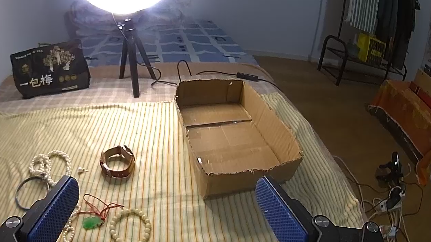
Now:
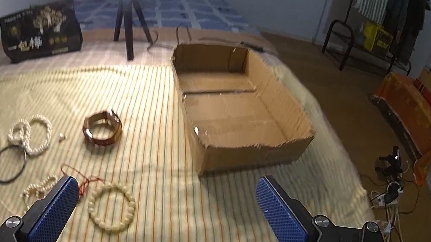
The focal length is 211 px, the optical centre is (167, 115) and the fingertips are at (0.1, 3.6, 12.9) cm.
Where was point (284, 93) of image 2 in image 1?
[276, 121]
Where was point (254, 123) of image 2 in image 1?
[251, 150]
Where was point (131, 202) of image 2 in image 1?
[147, 224]
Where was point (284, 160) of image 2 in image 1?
[278, 180]
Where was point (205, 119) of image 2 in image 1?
[207, 150]
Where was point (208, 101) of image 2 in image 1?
[209, 133]
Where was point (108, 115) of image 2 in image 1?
[121, 150]
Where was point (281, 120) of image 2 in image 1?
[275, 145]
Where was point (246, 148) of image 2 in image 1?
[242, 173]
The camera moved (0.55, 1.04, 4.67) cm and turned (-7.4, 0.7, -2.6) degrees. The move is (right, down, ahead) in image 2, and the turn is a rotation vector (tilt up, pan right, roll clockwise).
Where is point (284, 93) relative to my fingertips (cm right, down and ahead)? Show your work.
Same point in image 1: (276, 121)
Lens distortion: too large to triangulate
Depth by eye ≈ 30.5 cm
Right of the camera ≈ 19.1 cm
Down from the camera ≈ -3.8 cm
From the fingertips = (right, down, depth) − fingertips = (19.1, -3.8, 30.5) − (0.1, 3.6, 12.9) = (19.0, -7.4, 17.6) cm
Would closing now pinch that exact spot? no
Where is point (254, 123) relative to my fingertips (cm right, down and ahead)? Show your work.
Same point in image 1: (251, 150)
Lens distortion: small
Corrected for the turn = (251, 150) rotated by (7.4, -0.7, 2.6) degrees = (246, 126)
Parallax in x = 246 − 254 = -8 px, too small to triangulate
Depth by eye ≈ 31.9 cm
Right of the camera ≈ 14.0 cm
Down from the camera ≈ 1.3 cm
From the fingertips = (right, down, depth) − fingertips = (14.0, 1.3, 31.9) − (0.1, 3.6, 12.9) = (13.9, -2.3, 19.0) cm
Would closing now pinch that exact spot? no
